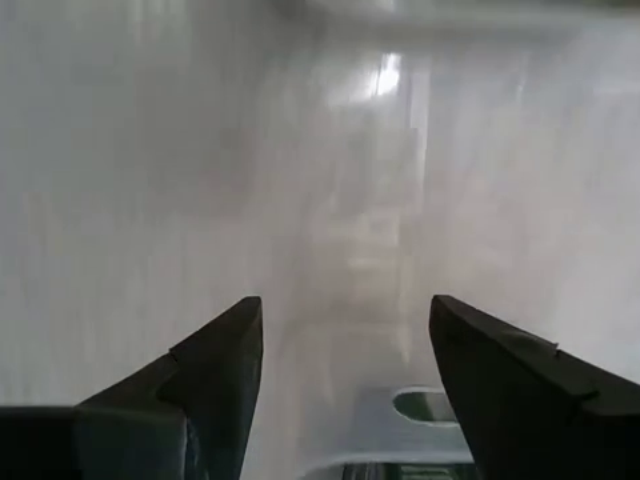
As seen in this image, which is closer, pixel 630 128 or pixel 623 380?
pixel 623 380

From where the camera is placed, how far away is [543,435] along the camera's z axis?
2.59 inches

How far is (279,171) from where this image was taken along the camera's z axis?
0.167 m

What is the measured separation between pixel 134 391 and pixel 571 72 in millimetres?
183

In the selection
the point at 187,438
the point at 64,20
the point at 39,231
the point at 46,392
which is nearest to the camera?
the point at 187,438

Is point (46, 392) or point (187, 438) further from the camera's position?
point (46, 392)

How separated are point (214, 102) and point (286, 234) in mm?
57

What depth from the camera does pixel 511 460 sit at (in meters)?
0.074

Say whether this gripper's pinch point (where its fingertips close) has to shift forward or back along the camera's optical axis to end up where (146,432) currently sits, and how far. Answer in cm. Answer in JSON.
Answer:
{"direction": "back", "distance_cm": 6.4}

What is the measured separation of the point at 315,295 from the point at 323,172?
5.2 cm

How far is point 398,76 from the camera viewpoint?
160 millimetres

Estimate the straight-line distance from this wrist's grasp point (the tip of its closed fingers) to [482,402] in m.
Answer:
0.037

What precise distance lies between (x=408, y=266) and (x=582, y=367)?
114 millimetres

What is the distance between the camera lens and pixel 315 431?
203 millimetres

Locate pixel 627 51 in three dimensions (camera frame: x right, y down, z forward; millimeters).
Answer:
(116, -71, 166)

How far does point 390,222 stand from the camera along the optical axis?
0.582 feet

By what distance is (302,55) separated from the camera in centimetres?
15.4

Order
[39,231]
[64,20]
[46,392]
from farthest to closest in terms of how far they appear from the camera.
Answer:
[46,392] > [39,231] > [64,20]

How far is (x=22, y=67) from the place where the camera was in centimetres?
14.5

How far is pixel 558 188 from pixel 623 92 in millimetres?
42

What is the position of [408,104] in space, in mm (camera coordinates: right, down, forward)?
(33, -51, 164)

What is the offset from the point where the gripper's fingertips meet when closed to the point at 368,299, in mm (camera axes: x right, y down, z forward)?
(14, 7, 78)

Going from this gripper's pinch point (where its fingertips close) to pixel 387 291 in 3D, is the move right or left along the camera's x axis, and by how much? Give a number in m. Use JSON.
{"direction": "right", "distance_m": 0.022}

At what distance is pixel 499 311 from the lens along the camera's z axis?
0.644 ft

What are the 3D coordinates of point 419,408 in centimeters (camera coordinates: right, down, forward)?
(4.6, 7.9, 20.2)

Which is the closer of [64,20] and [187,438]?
[187,438]

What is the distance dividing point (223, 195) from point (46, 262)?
76 mm
